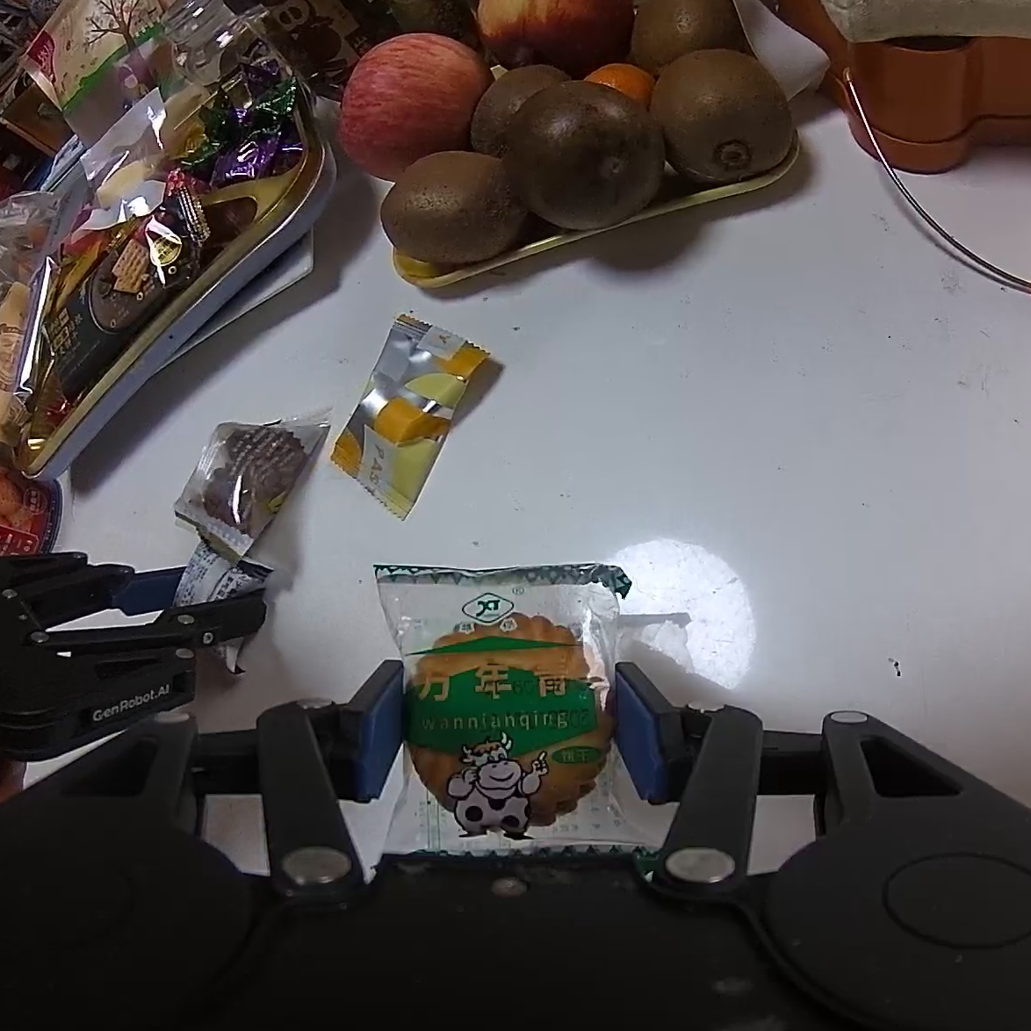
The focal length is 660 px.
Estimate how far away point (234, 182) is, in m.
0.30
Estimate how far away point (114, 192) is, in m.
0.31
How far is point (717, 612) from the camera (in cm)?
20.3
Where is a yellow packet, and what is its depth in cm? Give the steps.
Position in the image: (392, 439)
Opposite edges: (366, 488), (445, 331)
Size in the image = √((445 − 366)² + (488 − 331)²) = 176 px
Physical size ≈ 7.5 cm
Depth = focal length × physical size / size in the image = 660 × 7.5 / 176 = 28.1 cm
